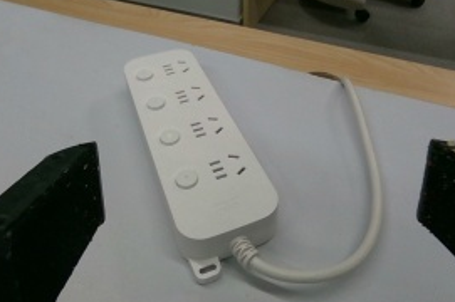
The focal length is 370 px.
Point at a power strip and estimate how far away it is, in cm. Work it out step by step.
Pixel: (219, 188)
Edges: (159, 174), (249, 147)
Span in pixels = sqrt((249 - 159)**2 + (174 - 147)**2) = 94 px
Actual span ~ 6.4 cm
Distance = focal length * actual span / span in pixels = 370 * 6.4 / 94 = 25.2 cm
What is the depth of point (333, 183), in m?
0.27
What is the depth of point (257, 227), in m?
0.22
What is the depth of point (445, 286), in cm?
22.0
